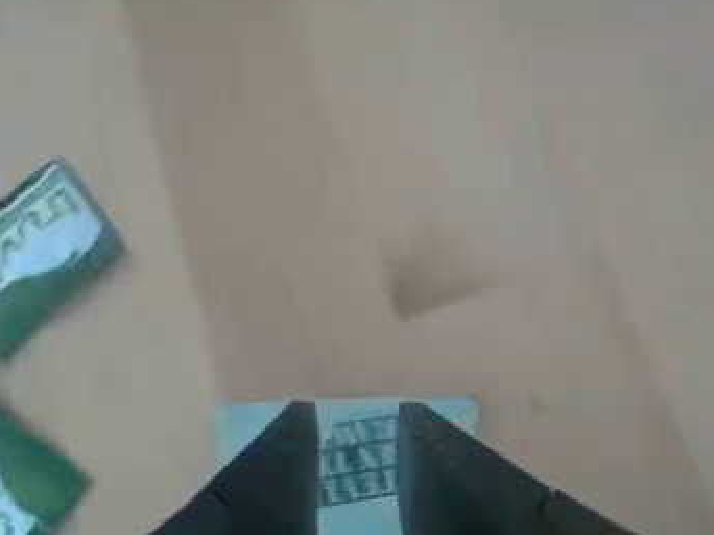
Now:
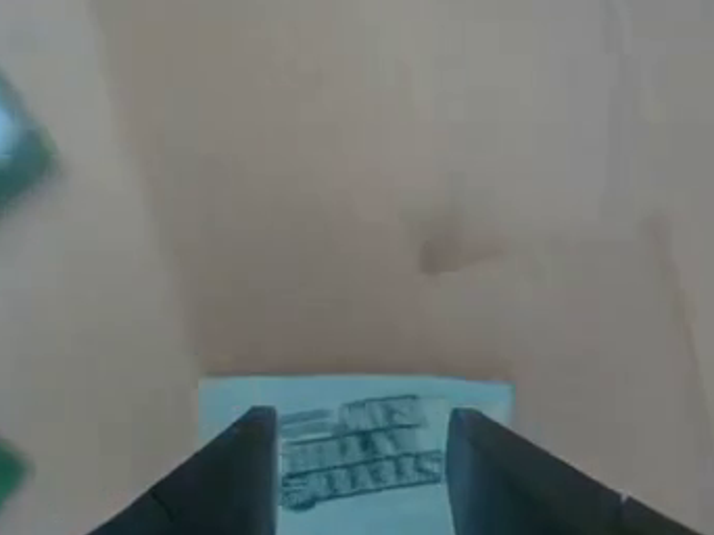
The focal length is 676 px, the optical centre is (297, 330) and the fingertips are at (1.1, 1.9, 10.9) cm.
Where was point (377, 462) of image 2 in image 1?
[361, 474]
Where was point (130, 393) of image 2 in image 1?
[169, 419]
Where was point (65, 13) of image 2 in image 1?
[139, 152]
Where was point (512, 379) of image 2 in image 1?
[479, 395]
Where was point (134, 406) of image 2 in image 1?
[171, 429]
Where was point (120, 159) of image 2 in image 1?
[169, 244]
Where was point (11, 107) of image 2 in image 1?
[100, 216]
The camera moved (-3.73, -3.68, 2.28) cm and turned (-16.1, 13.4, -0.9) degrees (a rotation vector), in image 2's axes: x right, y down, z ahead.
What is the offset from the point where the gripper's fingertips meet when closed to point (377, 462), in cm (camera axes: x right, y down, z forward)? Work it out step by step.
Match in image 1: (361, 474)
Lens distortion: small
Without the rotation = (361, 474) rotated by (16.1, -13.4, 0.9) degrees = (201, 281)
Disparity in y = 281 − 462 = -181 px
Pixels from centre = 281 − 330 = -49 px
Depth = (focal length × move down − pixels from centre × move ahead) ÷ disparity = (676 × (-3.68) − (-49) × 2.28) ÷ (-181) = (-2487.68 − (-111.72)) ÷ (-181) = -2375.96 ÷ (-181) = 13.1 cm
Right of the camera = (x − centre x) × depth ÷ focal length = (377 − 297) × 13.1 ÷ 676 = 1.6 cm
Down from the camera = (y − centre y) × depth ÷ focal length = (462 − 330) × 13.1 ÷ 676 = 2.6 cm
Offset = (right, down, depth) − fingertips = (1.6, 2.6, 13.1) − (1.1, 1.9, 10.9) = (0.5, 0.7, 2.2) cm
Between the fingers? no
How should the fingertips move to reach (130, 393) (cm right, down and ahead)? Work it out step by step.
Match in image 1: (169, 419)
Lens distortion: small
Without the rotation = (169, 419) rotated by (16.1, -13.4, 0.9) degrees = (-7, 223)
Disparity in y = 223 − 393 = -170 px
Pixels from centre = 223 − 330 = -107 px
Depth = (focal length × move down − pixels from centre × move ahead) ÷ disparity = (676 × (-3.68) − (-107) × 2.28) ÷ (-170) = (-2487.68 − (-243.96)) ÷ (-170) = -2243.72 ÷ (-170) = 13.2 cm
Right of the camera = (x − centre x) × depth ÷ focal length = (130 − 297) × 13.2 ÷ 676 = -3.3 cm
Down from the camera = (y − centre y) × depth ÷ focal length = (393 − 330) × 13.2 ÷ 676 = 1.2 cm
Offset = (right, down, depth) − fingertips = (-3.3, 1.2, 13.2) − (1.1, 1.9, 10.9) = (-4.4, -0.7, 2.3) cm
Between the fingers? no
